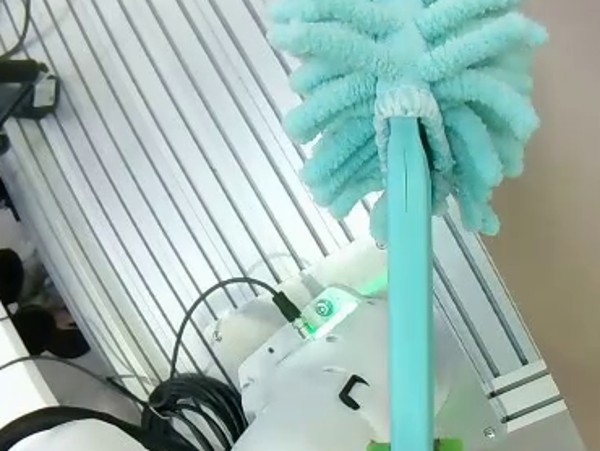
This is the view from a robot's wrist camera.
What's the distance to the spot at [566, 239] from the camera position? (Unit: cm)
roughly 33.9 cm

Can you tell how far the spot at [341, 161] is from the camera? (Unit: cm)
roughly 13.9 cm

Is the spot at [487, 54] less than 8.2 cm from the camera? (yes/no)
no

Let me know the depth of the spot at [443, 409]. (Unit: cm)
roughly 53.3 cm

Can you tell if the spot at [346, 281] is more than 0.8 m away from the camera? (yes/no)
no

